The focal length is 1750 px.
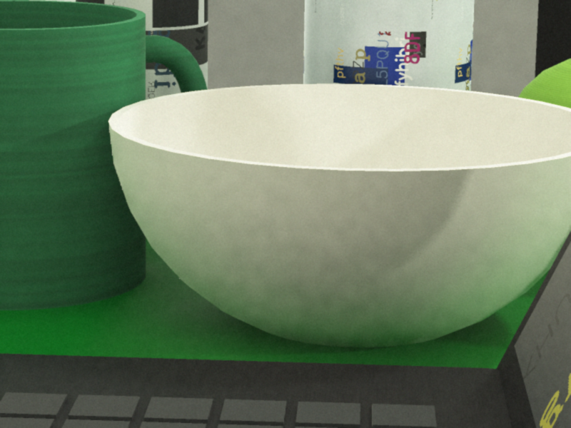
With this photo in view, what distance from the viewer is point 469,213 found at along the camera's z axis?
1.619 ft

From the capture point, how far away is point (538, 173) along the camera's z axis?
501 mm

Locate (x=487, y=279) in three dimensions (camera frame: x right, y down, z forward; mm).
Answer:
(59, 19, 513)

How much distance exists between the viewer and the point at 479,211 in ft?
1.622

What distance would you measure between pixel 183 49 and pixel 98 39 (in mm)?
75

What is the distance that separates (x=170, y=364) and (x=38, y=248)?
107mm

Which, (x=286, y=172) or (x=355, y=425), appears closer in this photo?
(x=355, y=425)

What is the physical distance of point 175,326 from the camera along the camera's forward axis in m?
0.561

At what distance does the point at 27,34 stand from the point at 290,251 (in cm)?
12.3

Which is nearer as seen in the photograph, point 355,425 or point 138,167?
point 355,425

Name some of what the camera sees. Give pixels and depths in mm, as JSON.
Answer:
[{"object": "mug", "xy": [69, 148], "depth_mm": 570}]

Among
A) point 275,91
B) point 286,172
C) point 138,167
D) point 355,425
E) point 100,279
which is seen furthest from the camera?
point 275,91

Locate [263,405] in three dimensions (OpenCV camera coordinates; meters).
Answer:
(-0.006, 0.049, 0.448)

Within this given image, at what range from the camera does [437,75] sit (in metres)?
0.646

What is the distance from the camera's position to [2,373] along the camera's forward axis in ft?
1.552

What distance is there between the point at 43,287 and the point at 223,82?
3.100 m

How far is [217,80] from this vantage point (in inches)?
144.36

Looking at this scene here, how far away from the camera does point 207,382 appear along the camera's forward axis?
468 millimetres
